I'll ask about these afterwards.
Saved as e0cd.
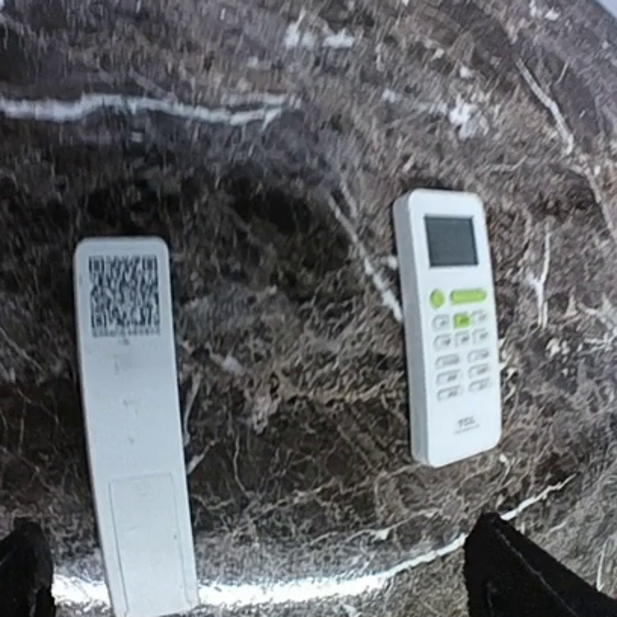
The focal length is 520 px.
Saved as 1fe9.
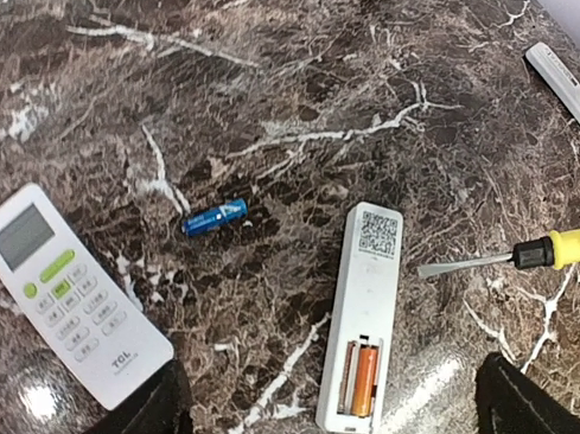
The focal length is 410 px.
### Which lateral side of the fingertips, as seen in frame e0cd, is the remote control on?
right

